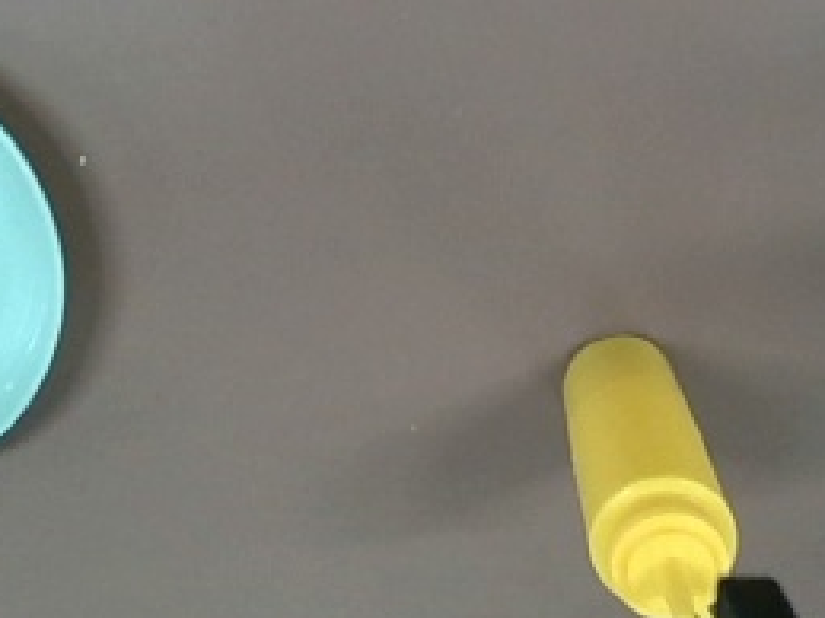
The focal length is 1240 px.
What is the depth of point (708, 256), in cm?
51.8
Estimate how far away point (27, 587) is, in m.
0.563
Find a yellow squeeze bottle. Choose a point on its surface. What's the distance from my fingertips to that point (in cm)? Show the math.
Where the fingertips would meet: pixel (363, 603), depth ≈ 16.4 cm
Yellow squeeze bottle: pixel (660, 524), depth ≈ 37.7 cm
Forward = object depth - fingertip depth = 37.7 - 16.4 = 21.3 cm
Right of the fingertips ≈ 7.7 cm
Down from the fingertips ≈ 5.3 cm
Distance = √(forward² + right² + down²) = √(21.3² + 7.7² + 5.3²) = 23.3 cm
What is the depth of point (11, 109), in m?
0.511
